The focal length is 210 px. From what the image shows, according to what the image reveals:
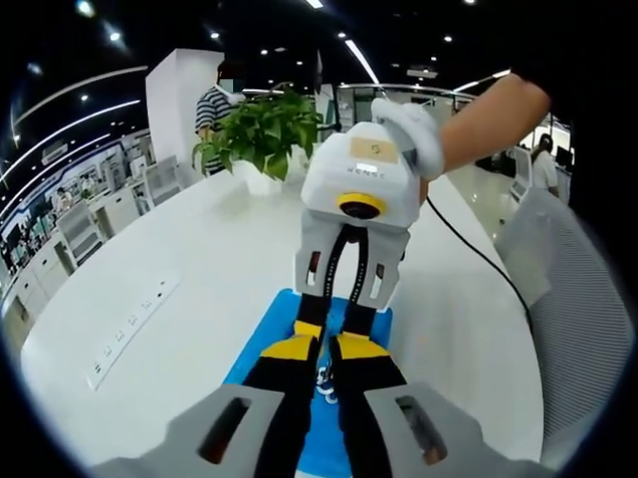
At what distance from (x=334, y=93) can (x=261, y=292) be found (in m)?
1.88

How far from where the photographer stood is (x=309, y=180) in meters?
0.12

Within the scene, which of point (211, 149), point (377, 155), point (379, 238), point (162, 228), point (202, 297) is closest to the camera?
point (377, 155)

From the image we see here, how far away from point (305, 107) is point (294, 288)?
54.7 cm

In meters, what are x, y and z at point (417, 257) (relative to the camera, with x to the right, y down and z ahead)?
(0.167, 0.032, 0.334)

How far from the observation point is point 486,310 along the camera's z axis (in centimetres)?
21.5

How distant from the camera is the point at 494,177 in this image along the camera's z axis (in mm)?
3449

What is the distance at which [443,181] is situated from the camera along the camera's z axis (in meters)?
0.67

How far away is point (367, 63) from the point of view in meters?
3.70

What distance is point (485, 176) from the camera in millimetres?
3464

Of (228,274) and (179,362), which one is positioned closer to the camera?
(179,362)

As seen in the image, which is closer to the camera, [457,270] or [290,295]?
[290,295]

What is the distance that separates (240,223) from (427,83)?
6.31 meters

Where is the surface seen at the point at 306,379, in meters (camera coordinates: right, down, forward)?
(-0.005, 0.051, 0.065)

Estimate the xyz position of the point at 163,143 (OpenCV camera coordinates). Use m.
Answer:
(-2.335, -1.433, 2.302)

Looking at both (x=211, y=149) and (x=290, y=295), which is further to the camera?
(x=211, y=149)

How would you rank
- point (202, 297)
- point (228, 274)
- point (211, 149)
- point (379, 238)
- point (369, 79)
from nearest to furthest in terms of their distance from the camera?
point (379, 238), point (202, 297), point (228, 274), point (211, 149), point (369, 79)

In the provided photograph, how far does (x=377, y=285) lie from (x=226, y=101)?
155.7 cm

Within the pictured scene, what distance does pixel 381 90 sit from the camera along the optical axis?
4.76m

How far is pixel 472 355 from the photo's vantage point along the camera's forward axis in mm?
169

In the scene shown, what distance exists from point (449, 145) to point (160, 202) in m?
2.50

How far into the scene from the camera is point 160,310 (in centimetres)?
26.3

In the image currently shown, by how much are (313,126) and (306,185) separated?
498 millimetres
